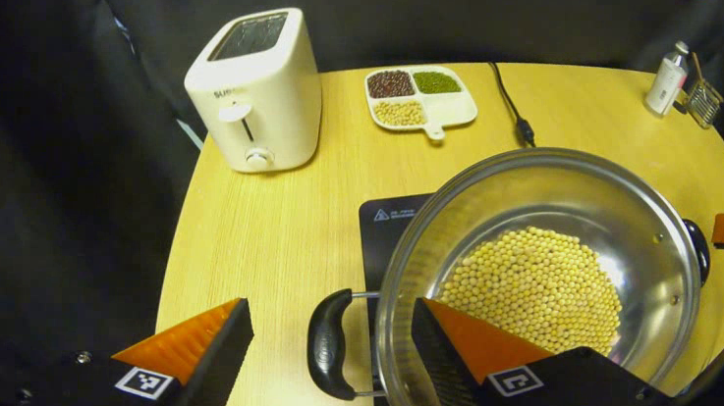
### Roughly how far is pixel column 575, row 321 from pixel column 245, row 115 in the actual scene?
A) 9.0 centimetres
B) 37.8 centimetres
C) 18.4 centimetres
B

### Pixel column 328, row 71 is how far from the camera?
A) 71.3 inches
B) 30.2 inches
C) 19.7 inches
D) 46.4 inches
C

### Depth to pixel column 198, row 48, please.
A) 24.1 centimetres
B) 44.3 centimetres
B

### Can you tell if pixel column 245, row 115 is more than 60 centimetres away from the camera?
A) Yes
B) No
B

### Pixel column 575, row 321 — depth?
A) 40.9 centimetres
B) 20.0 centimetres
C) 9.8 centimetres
B

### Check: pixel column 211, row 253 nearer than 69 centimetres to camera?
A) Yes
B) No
A

